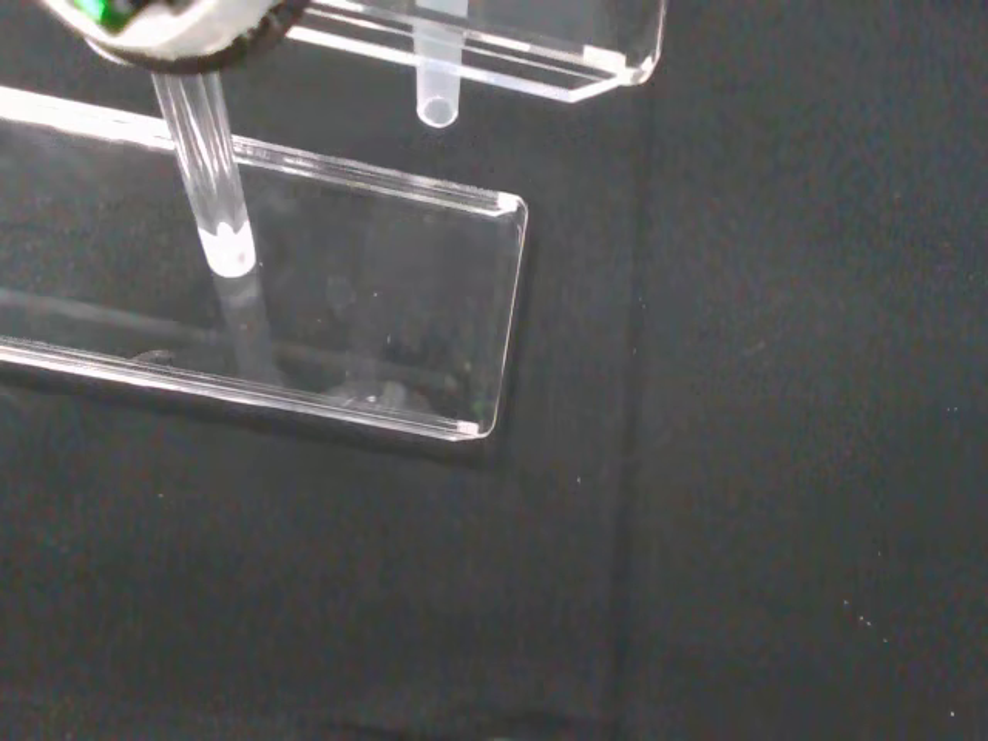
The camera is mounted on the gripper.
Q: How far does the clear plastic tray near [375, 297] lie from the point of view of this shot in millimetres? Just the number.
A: 335
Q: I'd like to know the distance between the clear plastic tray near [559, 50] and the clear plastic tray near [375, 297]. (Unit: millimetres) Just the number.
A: 190
